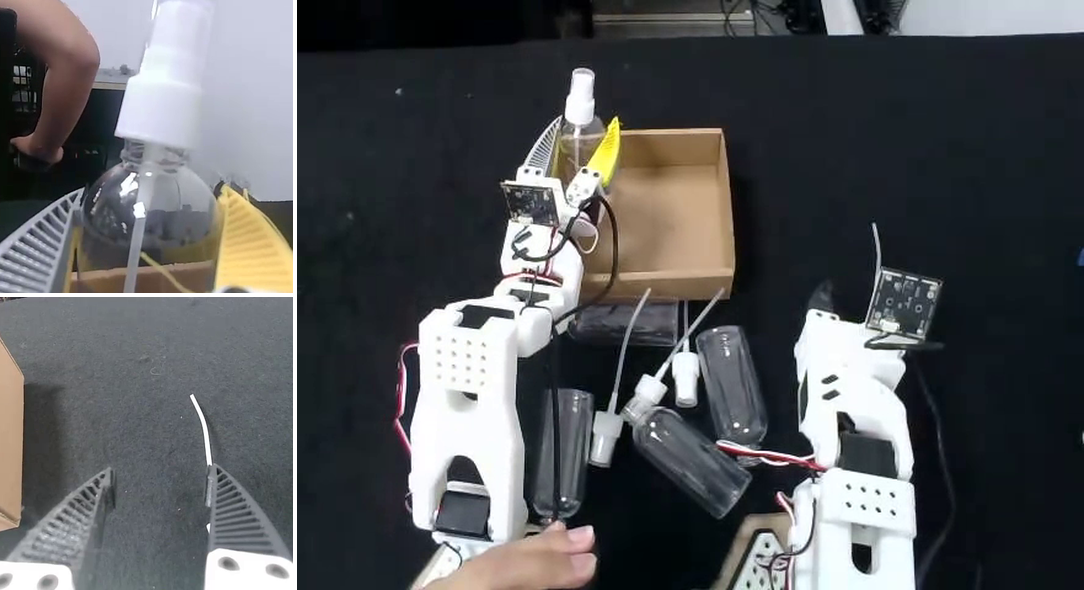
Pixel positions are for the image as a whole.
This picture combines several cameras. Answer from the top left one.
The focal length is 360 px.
please estimate depth for the point at (x=146, y=13)
In meters, please. A rough figure will do. Answer: 1.9
From where the camera sits, does the point at (x=142, y=20) lie nearer than the point at (x=278, y=48)? Write 1 for yes and 0 for no. Answer: 0
I'd like the distance from the camera to the point at (x=105, y=59). In meters, please. A rough figure will do. Answer: 2.0
the point at (x=274, y=57) or the point at (x=78, y=7) nearer to camera Answer: point at (x=274, y=57)
What's the 3D distance the point at (x=146, y=13) to the point at (x=78, y=7), in meters? A rough figure will do. Answer: 0.4
